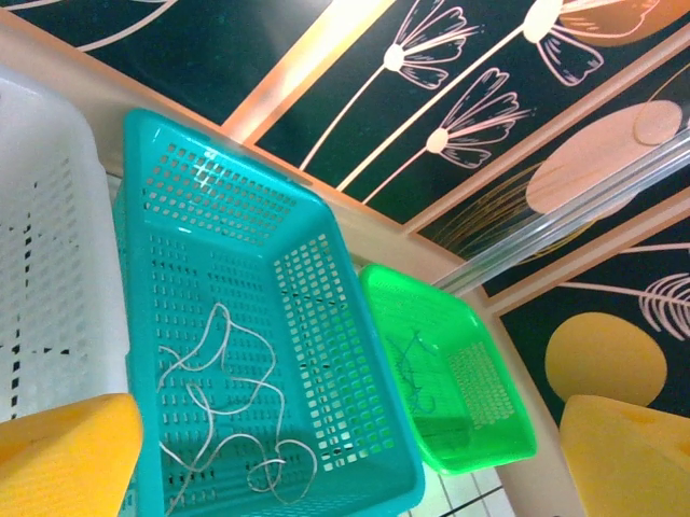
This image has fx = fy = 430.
<question>The surface at (486,171) further away than the surface at (297,134)? Answer yes or no.</question>
<answer>Yes</answer>
<question>How far back from the lens is the surface at (498,472)?</question>
<answer>The camera is 74.0 centimeters from the surface at (498,472).</answer>
<question>Give me the direct distance from the surface at (297,134) to the surface at (99,271).</question>
<answer>Best guess: 27.7 centimeters.</answer>
<question>If you measured from the camera, would the surface at (559,283) or the surface at (27,65) be closer?</question>
<answer>The surface at (27,65) is nearer the lens.</answer>
<question>Please tell me whether the surface at (99,271) or the surface at (181,235) is farther from the camera.</question>
<answer>Farther: the surface at (181,235)</answer>
<question>What distance separates the surface at (559,283) from the surface at (181,235)?</question>
<answer>Estimated: 67.6 centimeters.</answer>
